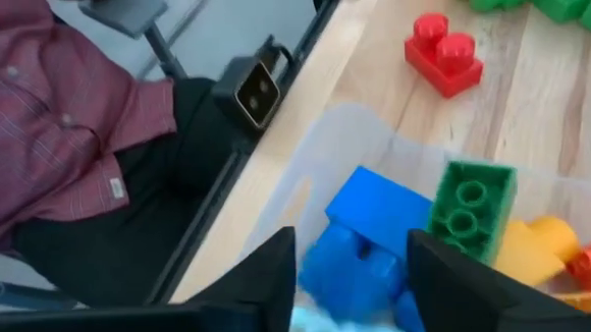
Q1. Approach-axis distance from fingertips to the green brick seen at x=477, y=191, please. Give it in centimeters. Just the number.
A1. 4.6

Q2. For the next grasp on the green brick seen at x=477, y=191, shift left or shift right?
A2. right

